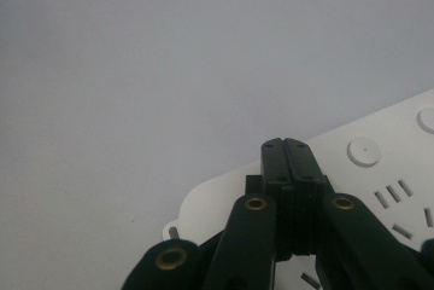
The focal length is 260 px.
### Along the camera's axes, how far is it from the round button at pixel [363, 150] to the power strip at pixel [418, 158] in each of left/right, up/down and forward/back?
right by 0.9 inches / down by 0.1 inches / back by 0.0 inches

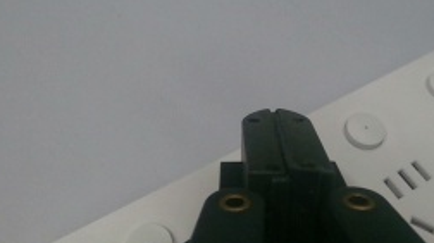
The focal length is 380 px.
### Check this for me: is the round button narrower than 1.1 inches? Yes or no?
yes

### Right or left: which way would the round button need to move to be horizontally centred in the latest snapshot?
left

